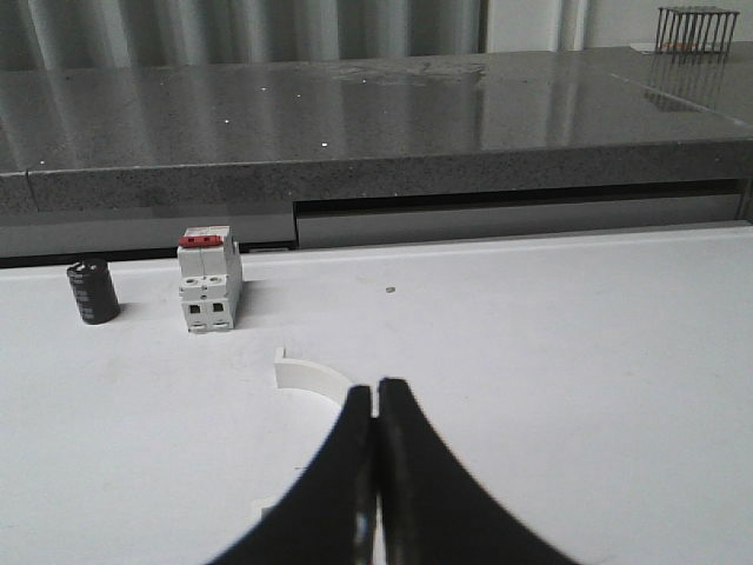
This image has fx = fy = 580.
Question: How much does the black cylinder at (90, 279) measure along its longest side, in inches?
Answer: Around 2.0 in, longest side.

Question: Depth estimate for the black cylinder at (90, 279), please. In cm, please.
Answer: 44.4 cm.

